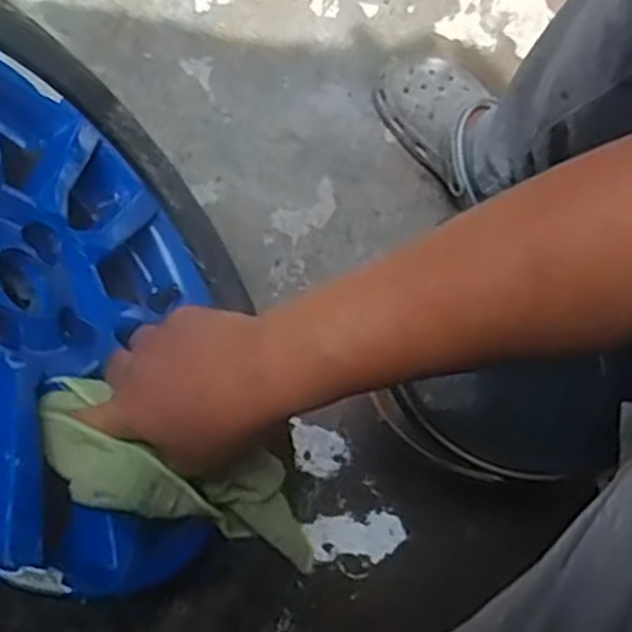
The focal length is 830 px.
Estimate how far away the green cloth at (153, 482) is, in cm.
56.2
